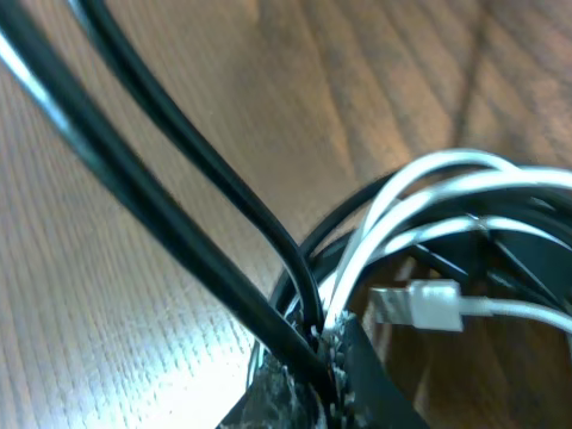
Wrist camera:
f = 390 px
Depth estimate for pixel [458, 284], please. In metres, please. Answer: approx. 0.111 metres
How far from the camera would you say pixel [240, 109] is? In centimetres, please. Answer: approx. 15.5 centimetres
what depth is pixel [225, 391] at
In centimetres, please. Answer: approx. 13.7 centimetres
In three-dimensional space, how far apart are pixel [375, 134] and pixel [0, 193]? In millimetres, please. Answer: approx. 178 millimetres
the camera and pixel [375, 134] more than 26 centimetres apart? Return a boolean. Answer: false
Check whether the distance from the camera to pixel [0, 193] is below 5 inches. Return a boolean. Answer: false
